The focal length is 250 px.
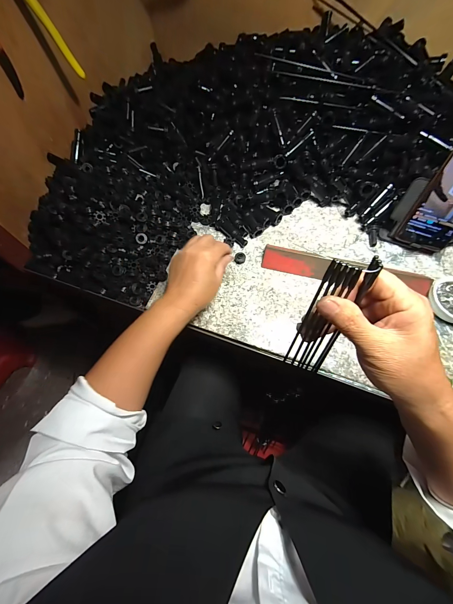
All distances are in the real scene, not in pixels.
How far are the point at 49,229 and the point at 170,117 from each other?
0.32 m

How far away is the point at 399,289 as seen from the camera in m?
0.19

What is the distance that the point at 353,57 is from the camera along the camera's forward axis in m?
0.44

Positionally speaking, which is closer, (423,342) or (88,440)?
(423,342)

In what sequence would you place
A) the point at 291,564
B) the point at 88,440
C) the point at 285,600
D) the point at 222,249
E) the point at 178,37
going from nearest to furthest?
1. the point at 285,600
2. the point at 291,564
3. the point at 88,440
4. the point at 222,249
5. the point at 178,37

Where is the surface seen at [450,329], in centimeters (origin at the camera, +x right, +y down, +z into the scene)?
(34.0, 4.1, 38.1)

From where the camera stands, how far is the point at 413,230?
414 mm

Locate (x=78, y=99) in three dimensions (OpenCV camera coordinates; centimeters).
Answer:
(-27.0, -37.0, 46.0)

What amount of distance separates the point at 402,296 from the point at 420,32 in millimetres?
592

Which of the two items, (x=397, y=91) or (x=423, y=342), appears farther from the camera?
(x=397, y=91)

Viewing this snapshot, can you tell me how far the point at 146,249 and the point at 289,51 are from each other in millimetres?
478

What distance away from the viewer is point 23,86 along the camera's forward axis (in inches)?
14.50

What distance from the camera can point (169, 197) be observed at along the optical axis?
45.9 cm

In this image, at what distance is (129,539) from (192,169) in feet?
1.73

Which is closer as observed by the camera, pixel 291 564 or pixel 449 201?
pixel 291 564

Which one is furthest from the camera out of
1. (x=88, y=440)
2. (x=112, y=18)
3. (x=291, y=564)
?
(x=112, y=18)

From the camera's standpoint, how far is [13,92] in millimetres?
363

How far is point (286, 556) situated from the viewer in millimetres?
218

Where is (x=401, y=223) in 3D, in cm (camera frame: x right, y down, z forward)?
(29.2, -13.1, 42.1)

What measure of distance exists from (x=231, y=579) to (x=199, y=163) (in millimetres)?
560

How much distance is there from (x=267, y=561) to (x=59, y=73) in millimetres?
699

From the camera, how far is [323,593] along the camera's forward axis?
17.5 cm

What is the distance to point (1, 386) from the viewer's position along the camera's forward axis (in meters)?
1.14
